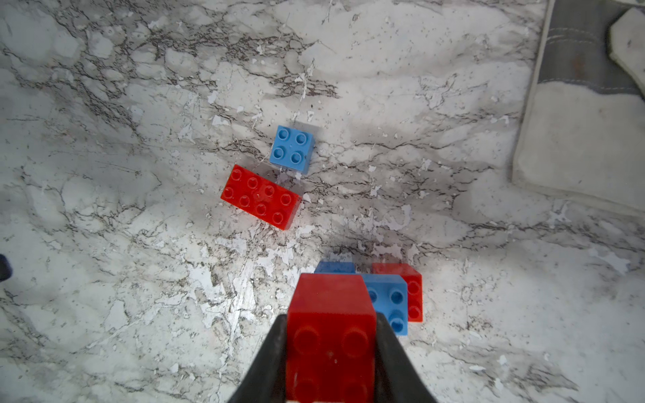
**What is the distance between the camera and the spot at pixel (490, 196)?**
20.1 cm

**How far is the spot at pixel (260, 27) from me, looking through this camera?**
22.8 cm

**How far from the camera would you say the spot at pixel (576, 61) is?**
19.4 cm

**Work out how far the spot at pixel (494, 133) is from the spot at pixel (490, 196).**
5.3 cm

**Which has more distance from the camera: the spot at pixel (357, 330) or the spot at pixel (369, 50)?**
the spot at pixel (369, 50)

